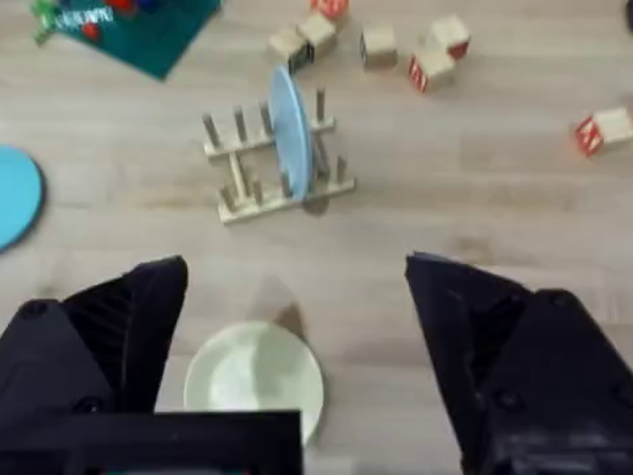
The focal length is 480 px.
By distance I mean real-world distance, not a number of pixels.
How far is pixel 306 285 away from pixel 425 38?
0.910 feet

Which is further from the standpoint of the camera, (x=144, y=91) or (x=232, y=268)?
(x=144, y=91)

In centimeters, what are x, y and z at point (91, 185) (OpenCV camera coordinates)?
(-21.7, -5.0, 45.5)

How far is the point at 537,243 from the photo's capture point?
442 mm

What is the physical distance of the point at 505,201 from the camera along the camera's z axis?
45.4cm

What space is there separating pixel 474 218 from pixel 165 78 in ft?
1.108

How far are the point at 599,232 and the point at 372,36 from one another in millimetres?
279

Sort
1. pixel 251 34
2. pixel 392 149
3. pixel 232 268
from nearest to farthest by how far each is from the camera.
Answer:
pixel 232 268
pixel 392 149
pixel 251 34

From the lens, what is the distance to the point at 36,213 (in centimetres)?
44.2

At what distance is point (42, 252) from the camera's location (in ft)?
1.428

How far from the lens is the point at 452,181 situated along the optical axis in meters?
0.459

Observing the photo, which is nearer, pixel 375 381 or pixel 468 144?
pixel 375 381

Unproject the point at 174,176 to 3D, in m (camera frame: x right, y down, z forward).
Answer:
(-0.137, -0.059, 0.459)

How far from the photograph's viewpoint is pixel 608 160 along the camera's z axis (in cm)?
46.7

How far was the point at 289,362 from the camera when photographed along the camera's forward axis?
1.326ft

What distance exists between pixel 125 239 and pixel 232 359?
0.151 meters

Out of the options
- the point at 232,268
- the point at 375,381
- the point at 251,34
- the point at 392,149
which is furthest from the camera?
the point at 251,34

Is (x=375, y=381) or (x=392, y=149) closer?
(x=375, y=381)

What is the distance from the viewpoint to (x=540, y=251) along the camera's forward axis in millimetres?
440

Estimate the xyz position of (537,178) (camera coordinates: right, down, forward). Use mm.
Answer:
(206, -55, 460)

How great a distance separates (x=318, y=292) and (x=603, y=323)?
243 millimetres

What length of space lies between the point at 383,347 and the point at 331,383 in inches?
2.08

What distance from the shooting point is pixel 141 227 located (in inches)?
17.44
